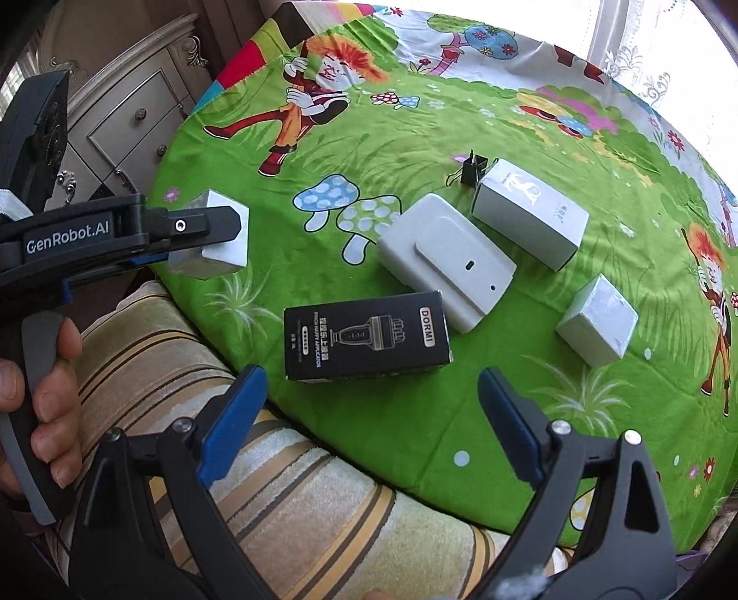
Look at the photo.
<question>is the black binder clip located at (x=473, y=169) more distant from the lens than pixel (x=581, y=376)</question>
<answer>Yes</answer>
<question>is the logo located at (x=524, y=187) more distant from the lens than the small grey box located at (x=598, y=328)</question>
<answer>Yes</answer>
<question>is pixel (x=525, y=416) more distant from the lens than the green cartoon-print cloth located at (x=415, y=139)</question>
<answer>No</answer>
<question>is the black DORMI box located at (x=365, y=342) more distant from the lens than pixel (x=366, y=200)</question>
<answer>No</answer>
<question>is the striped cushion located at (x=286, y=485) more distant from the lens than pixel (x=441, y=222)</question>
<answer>No</answer>
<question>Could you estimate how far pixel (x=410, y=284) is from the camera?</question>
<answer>179 mm</answer>
